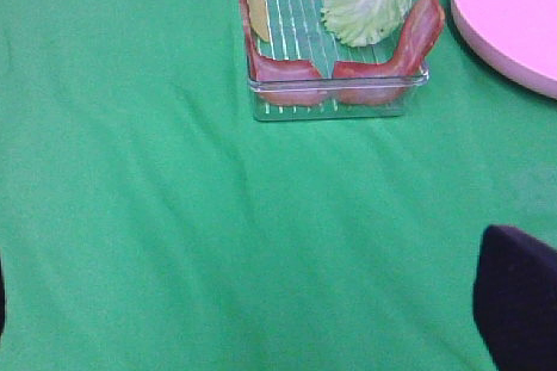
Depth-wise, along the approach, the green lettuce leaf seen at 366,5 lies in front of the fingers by 40 centimetres.
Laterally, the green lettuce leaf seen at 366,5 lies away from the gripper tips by 11 centimetres right.
